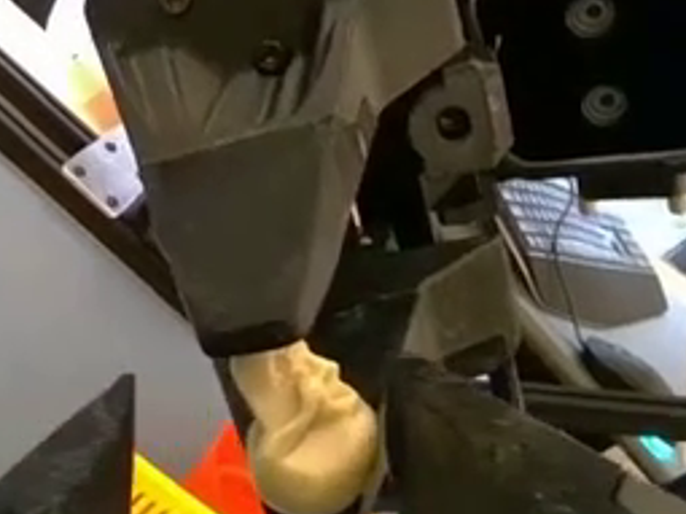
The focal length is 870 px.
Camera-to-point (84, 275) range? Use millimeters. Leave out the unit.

536

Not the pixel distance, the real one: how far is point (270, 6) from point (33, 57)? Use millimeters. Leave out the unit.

569

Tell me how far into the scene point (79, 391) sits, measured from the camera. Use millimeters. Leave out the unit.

470

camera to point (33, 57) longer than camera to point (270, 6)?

yes

